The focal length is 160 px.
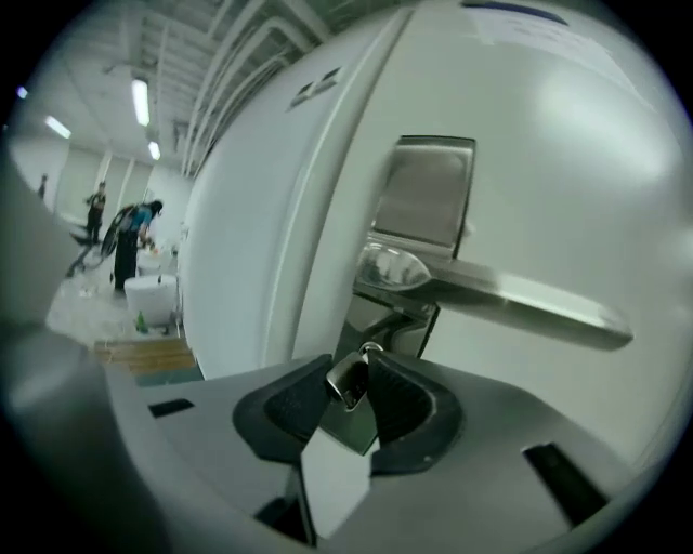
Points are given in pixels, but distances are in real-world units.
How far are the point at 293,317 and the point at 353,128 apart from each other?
0.323 m

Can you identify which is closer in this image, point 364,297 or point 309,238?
point 364,297

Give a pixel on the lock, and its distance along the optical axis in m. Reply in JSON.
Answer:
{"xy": [391, 325], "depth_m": 0.122}

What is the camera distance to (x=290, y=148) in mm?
343

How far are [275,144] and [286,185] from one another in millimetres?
235

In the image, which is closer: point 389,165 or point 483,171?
point 483,171

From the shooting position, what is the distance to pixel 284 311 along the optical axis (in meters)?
0.262

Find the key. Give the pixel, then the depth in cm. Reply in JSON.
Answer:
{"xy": [347, 383], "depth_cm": 9.6}

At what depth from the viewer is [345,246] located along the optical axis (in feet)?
0.530

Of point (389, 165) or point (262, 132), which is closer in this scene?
point (389, 165)

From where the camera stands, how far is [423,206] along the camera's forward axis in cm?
11.6

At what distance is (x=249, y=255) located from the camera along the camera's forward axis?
0.390 m

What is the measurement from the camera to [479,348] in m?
0.096

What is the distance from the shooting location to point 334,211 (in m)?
0.173

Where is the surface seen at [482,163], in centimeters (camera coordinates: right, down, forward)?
(11.2, -9.1, 9.8)

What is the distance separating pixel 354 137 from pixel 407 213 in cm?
13.4

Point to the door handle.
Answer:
[509, 304]

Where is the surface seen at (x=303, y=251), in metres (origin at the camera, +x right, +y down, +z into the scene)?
(-0.067, -0.033, 0.246)

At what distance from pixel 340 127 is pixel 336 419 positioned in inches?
16.79

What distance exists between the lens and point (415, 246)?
0.385 feet
